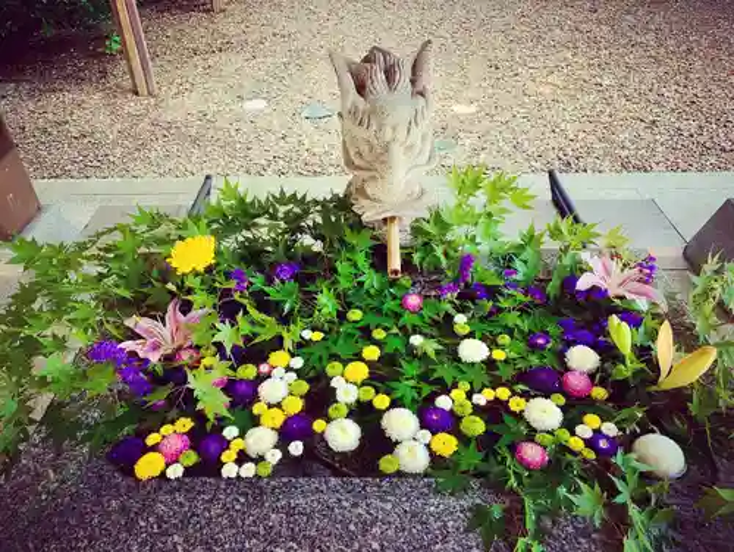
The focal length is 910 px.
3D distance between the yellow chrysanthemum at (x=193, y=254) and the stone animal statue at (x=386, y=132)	0.4 meters.
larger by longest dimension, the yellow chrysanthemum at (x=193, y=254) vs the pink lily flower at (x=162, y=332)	The pink lily flower.
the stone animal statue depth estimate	1.5 meters.
